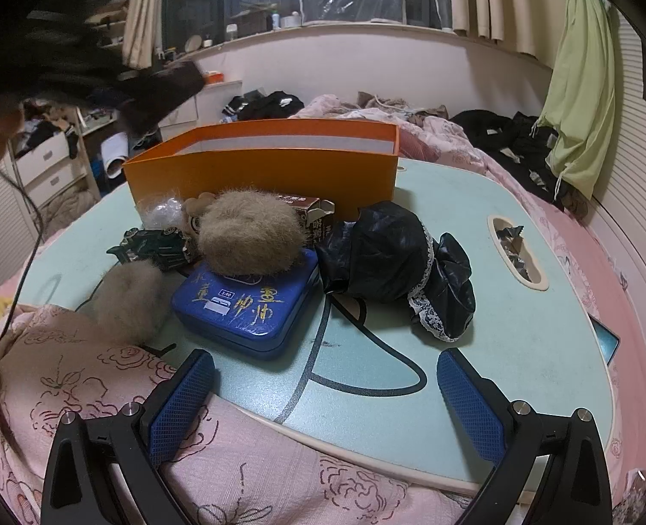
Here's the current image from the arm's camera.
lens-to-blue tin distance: 0.12 m
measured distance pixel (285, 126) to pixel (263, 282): 0.22 m
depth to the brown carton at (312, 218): 0.16 m
